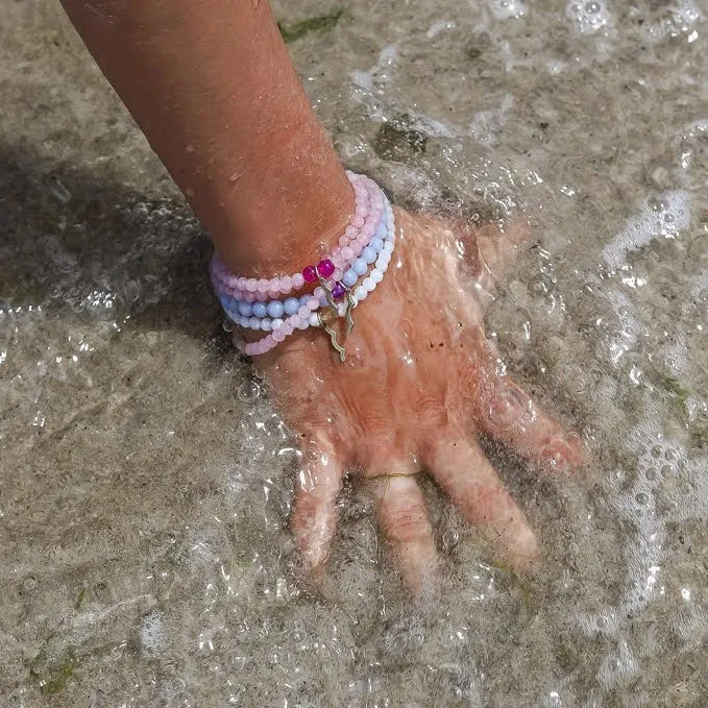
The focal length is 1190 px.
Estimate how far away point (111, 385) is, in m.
0.41
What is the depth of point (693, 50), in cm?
48.1
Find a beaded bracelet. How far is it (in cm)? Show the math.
Location: (327, 272)
Opposite edges: (238, 341), (394, 224)
Size in pixels = sqrt((394 - 238)^2 + (341 - 224)^2) = 195 px
Real size ≈ 6.3 cm
Distance from the camera = focal length * real size / size in pixels = 1190 * 6.3 / 195 = 38.4 cm
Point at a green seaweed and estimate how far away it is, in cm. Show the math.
Location: (310, 25)
Opposite edges: (281, 35), (343, 14)
Size in pixels = sqrt((343 - 281)^2 + (35 - 14)^2) = 65 px
Real size ≈ 2.8 cm
Distance from the camera = focal length * real size / size in pixels = 1190 * 2.8 / 65 = 51.3 cm
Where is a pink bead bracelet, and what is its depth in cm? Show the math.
Location: (325, 265)
Opposite edges: (236, 298), (382, 209)
Size in pixels = sqrt((382 - 236)^2 + (298 - 209)^2) = 171 px
Real size ≈ 5.5 cm
Distance from the camera = focal length * real size / size in pixels = 1190 * 5.5 / 171 = 38.3 cm
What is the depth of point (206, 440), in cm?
40.6
